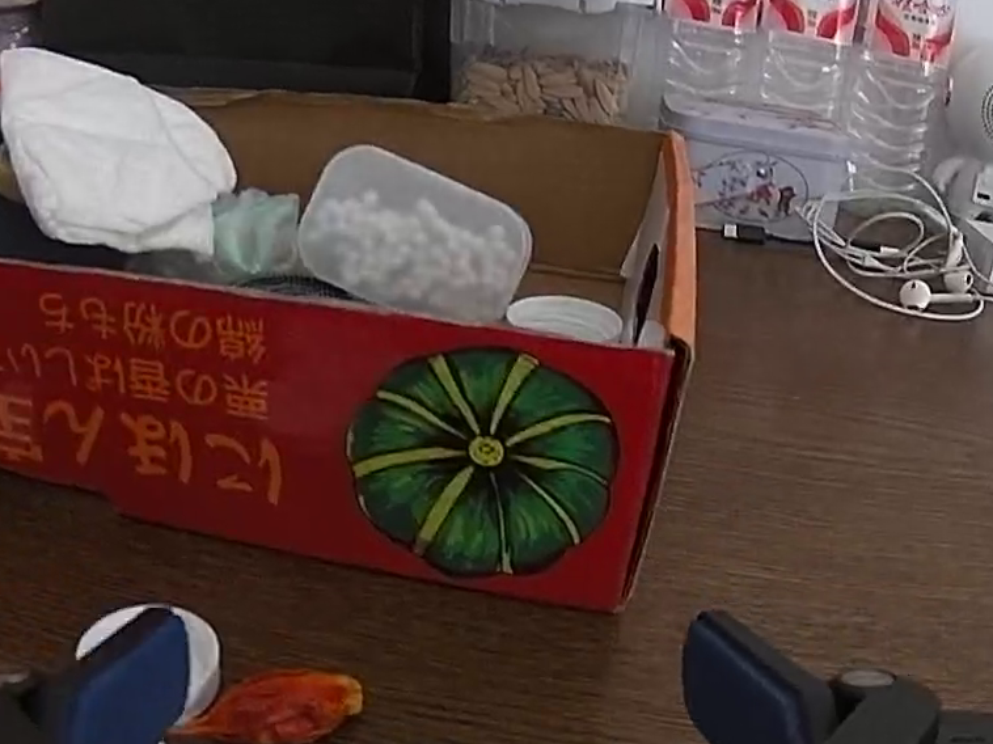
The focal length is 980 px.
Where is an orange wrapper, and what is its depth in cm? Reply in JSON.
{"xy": [287, 709], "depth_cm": 18.4}
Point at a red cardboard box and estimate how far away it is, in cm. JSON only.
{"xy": [123, 394], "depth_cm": 22.6}
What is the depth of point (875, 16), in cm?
52.2
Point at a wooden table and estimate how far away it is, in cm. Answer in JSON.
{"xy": [962, 565], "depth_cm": 25.3}
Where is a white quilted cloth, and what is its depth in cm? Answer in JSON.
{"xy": [110, 165], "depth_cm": 27.6}
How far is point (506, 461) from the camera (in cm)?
21.1
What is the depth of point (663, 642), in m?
0.222
